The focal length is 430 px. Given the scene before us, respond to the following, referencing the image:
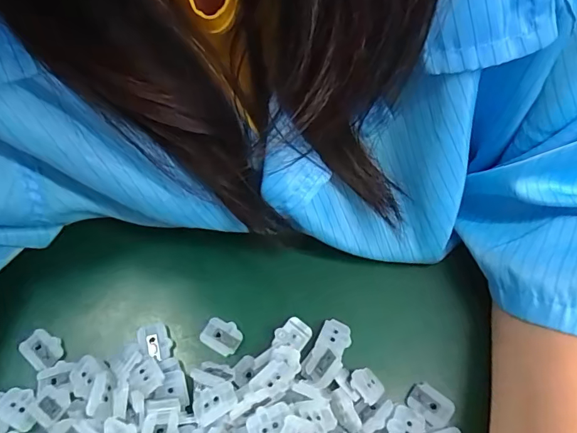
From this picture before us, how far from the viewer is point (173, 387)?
0.752 ft

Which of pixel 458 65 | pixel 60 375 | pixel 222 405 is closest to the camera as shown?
pixel 458 65

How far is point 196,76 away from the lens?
0.642 ft

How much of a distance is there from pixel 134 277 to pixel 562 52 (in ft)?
0.817

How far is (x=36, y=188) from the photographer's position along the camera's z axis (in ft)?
0.704

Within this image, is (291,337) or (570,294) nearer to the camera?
(570,294)

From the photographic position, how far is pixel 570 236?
202 mm

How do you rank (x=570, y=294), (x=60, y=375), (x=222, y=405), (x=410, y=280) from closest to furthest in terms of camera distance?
1. (x=570, y=294)
2. (x=222, y=405)
3. (x=60, y=375)
4. (x=410, y=280)

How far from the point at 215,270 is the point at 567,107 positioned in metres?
0.205

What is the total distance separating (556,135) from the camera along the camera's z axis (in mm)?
193

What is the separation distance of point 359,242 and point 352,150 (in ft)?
0.177

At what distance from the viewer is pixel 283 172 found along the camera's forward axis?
0.208 m

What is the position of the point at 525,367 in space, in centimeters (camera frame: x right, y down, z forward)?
(10.6, 6.8, 19.2)

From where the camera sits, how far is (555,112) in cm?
18.7

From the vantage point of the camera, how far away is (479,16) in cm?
15.1

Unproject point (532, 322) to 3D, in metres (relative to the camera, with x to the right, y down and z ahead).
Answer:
(0.112, 0.049, 0.196)

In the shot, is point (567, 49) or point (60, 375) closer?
point (567, 49)

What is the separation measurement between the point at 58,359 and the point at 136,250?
0.240 ft

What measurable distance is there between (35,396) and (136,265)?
0.279ft

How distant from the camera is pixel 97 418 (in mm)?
214

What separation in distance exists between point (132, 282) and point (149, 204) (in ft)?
0.268

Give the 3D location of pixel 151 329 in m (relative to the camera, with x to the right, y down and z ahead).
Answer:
(-0.077, 0.064, 0.248)

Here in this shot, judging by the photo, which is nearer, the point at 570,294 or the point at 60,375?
the point at 570,294
